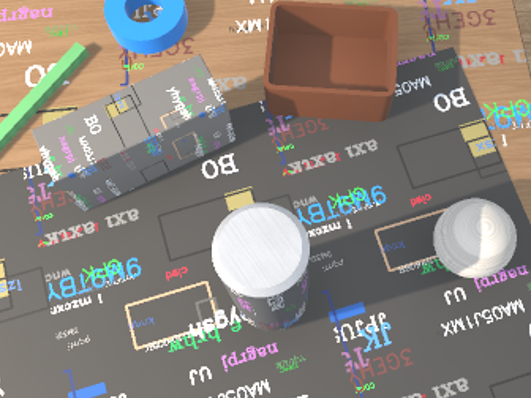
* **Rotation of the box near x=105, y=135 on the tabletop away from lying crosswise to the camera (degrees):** 27
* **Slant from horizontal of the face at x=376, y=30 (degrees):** 89
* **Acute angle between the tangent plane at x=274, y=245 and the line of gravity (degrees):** 90
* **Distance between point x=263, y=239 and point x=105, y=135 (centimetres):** 16.7
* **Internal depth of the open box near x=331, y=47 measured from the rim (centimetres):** 3.6
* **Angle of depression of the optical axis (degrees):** 70
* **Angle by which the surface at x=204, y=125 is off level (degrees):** 90
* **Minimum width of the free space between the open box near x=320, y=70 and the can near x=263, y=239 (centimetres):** 12.1
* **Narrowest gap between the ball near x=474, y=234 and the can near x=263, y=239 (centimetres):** 9.4
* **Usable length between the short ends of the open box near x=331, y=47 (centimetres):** 9.1
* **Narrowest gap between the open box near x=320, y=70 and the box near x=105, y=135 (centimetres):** 3.4
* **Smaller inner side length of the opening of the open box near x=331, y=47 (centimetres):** 7.0
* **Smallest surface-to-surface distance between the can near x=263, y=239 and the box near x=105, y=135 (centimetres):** 10.0
